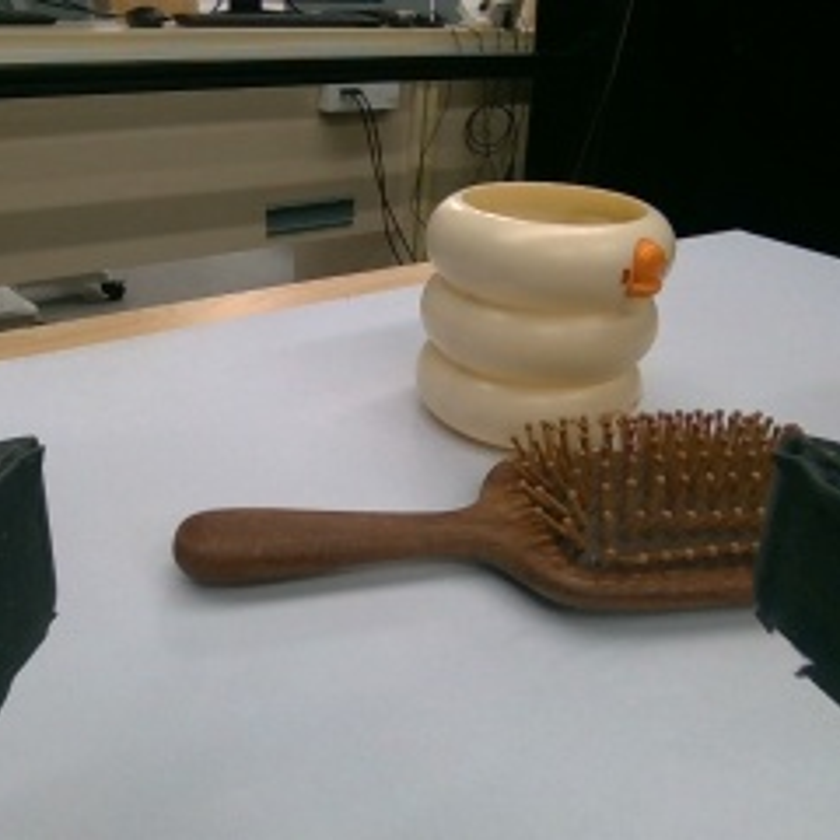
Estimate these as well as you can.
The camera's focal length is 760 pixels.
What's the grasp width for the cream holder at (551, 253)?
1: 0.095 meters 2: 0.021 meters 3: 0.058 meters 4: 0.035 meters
1
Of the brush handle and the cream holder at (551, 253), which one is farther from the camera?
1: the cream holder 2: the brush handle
1
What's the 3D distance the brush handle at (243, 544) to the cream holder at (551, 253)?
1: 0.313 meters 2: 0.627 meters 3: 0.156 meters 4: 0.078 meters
3
